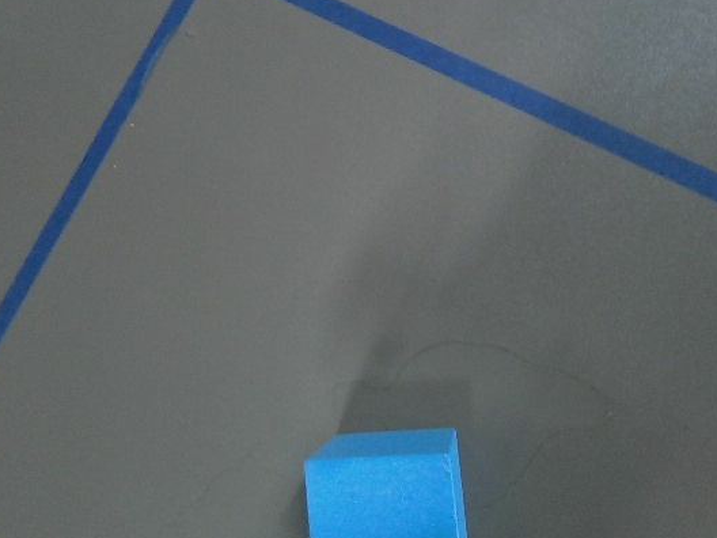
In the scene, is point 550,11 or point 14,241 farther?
point 14,241

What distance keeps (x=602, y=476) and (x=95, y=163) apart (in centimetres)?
26.4

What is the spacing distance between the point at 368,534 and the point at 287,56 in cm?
20.5

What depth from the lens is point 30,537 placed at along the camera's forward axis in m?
0.292

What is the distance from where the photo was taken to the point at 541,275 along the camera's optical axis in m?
0.257

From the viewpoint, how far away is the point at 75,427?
0.958 feet

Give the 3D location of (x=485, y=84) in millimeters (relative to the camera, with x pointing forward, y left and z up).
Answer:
(267, -54, 79)

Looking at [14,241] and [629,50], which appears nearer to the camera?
[629,50]

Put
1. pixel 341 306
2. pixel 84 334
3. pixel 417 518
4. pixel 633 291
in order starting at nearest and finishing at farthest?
pixel 417 518 → pixel 633 291 → pixel 341 306 → pixel 84 334

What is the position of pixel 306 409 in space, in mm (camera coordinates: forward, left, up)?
(272, 23, -61)

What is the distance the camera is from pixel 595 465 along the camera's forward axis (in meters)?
0.247

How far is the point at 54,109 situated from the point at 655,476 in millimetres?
315

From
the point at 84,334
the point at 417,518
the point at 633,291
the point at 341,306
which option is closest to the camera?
the point at 417,518

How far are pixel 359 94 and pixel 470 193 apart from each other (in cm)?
6.7

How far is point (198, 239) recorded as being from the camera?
0.288 m

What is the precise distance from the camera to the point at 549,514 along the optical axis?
0.817ft

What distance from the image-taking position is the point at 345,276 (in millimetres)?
273

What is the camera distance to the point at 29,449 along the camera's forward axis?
29.6 centimetres

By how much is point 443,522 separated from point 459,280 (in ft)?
0.320

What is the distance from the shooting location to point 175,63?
0.977 feet

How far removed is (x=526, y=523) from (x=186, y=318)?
0.169 m

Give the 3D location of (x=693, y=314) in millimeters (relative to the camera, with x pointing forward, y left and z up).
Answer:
(245, -130, -18)

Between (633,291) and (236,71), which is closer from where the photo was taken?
(633,291)
